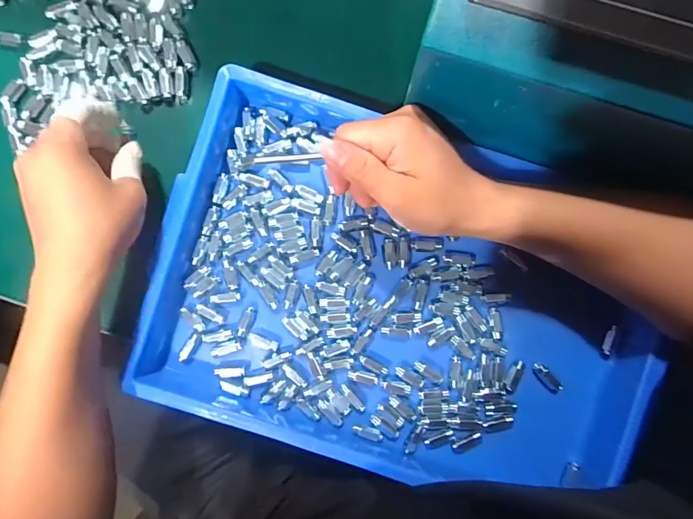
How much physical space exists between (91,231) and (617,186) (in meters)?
0.388

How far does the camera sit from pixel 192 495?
52.2cm

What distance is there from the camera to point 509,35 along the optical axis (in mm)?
230

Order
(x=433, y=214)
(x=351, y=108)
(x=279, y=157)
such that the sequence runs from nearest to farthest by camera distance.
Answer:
(x=433, y=214)
(x=351, y=108)
(x=279, y=157)

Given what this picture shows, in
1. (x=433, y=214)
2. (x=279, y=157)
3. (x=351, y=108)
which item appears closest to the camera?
(x=433, y=214)

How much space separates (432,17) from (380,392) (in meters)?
0.297

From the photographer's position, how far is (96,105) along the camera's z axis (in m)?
0.328

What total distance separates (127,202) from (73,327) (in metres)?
0.097

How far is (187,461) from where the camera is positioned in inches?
20.49

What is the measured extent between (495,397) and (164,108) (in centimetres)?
40.8

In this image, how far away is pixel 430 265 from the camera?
0.390 meters

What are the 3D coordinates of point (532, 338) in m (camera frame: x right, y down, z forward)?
(0.172, 0.073, 0.395)

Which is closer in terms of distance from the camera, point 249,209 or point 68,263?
point 68,263

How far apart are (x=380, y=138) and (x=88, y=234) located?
21.4cm

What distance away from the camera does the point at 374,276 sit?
40.2 centimetres

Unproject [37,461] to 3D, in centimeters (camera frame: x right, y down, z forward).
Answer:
(-20.8, 13.6, 28.8)

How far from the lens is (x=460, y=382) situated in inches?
15.23

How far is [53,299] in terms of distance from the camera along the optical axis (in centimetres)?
29.6

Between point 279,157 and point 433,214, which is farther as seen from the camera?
point 279,157

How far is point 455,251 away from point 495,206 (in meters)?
0.100

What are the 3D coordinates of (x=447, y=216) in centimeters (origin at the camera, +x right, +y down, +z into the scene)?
(6.9, -2.9, 29.2)

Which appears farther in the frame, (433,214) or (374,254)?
(374,254)

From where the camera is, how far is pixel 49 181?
293 millimetres
